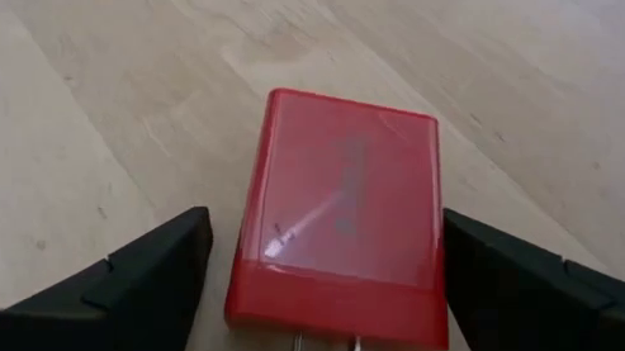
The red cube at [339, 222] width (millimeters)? 41 mm.
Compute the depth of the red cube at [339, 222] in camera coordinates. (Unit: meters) 0.083 m.
